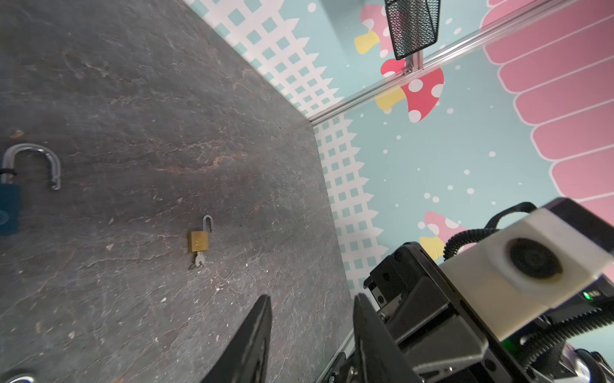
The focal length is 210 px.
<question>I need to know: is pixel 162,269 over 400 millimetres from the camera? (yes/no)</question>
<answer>No</answer>
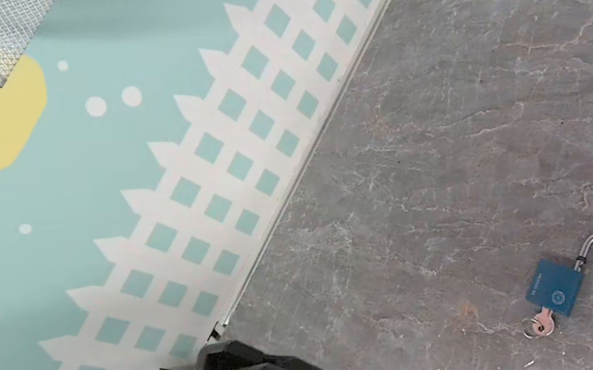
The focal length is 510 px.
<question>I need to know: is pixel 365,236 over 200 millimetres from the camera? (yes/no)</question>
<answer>Yes</answer>
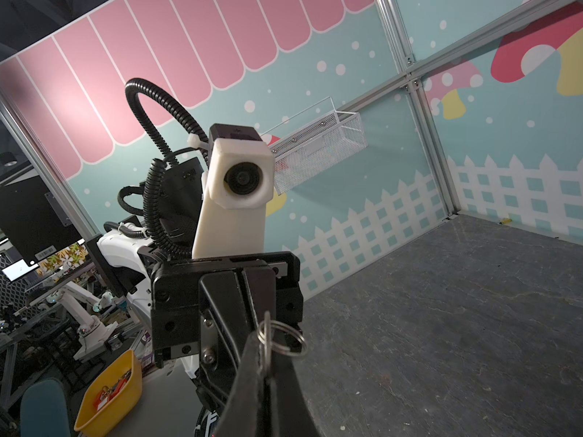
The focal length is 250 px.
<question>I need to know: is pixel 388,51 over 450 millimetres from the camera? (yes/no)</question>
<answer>Yes</answer>
